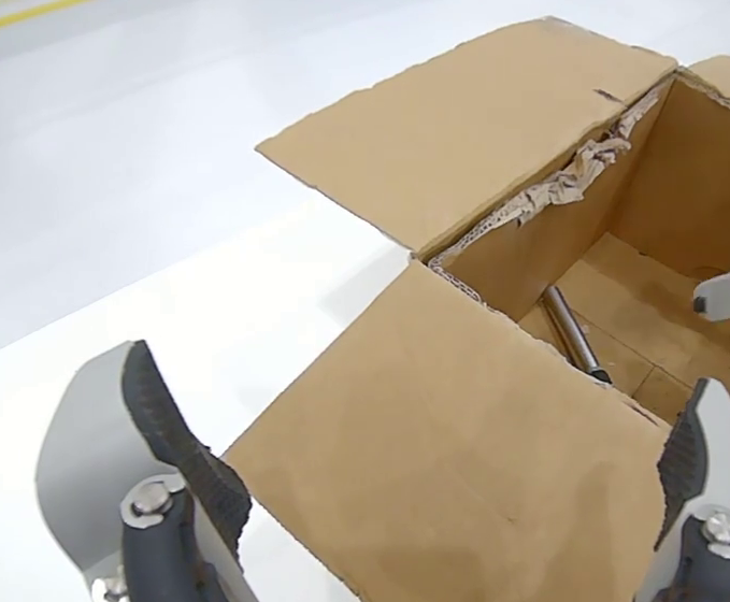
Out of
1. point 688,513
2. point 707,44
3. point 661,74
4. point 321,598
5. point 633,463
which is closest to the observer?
point 688,513

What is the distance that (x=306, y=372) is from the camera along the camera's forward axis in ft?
0.655

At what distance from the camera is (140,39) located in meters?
2.192

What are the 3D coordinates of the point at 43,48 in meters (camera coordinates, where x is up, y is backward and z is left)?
(0.949, -2.149, 1.212)

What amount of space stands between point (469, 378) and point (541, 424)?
0.100ft

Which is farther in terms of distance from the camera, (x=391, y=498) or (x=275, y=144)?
(x=275, y=144)

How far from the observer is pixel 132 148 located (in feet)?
5.650

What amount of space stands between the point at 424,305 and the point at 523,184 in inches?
4.27

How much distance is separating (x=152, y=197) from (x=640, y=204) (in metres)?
1.419

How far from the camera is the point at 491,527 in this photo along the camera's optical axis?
0.156 meters

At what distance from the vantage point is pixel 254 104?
1882mm

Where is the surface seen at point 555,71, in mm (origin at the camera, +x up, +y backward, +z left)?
(162, -364, -133)

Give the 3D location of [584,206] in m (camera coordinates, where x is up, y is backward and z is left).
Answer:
(0.069, -0.367, -0.159)

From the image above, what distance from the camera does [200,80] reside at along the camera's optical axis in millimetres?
1989

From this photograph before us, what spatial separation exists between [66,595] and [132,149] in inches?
64.82

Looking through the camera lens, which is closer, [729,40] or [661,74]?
[661,74]

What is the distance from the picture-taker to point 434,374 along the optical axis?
18.8cm

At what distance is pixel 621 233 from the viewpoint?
0.482 metres

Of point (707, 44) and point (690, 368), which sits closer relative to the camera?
point (690, 368)

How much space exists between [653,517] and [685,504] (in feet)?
0.290

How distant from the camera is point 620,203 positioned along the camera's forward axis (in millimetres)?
468

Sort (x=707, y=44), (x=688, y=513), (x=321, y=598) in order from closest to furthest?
(x=688, y=513), (x=321, y=598), (x=707, y=44)

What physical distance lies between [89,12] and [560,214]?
2.637 m
